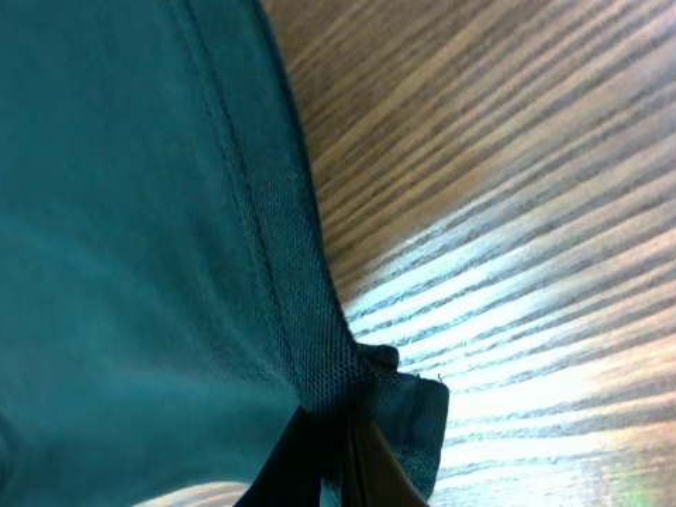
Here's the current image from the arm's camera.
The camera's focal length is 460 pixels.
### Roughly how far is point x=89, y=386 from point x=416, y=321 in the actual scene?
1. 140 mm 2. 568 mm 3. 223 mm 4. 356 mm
3

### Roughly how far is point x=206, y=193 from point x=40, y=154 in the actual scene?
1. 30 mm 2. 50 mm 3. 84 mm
3

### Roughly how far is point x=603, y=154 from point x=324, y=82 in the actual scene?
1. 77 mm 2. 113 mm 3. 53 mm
1

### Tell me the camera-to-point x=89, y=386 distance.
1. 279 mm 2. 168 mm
1

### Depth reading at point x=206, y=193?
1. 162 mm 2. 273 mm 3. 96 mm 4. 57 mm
1

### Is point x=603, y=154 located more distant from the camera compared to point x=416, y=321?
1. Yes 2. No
2

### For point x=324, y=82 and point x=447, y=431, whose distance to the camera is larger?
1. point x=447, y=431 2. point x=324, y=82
1

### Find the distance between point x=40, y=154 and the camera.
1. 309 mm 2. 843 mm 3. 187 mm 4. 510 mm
3

